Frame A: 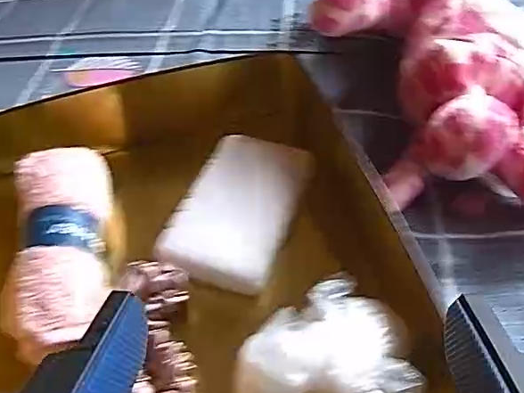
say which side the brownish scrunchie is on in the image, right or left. left
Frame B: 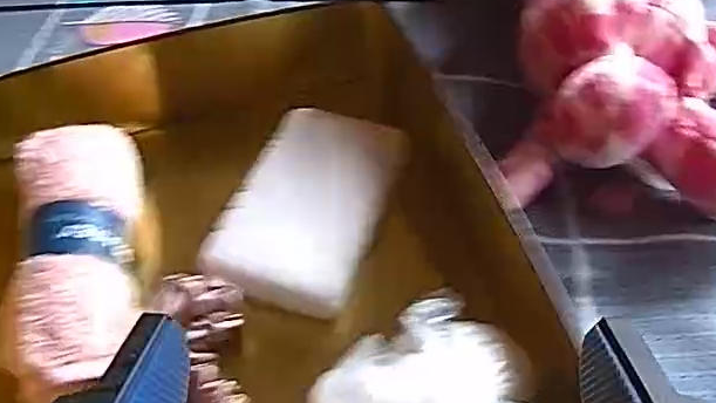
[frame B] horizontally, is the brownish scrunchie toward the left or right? left
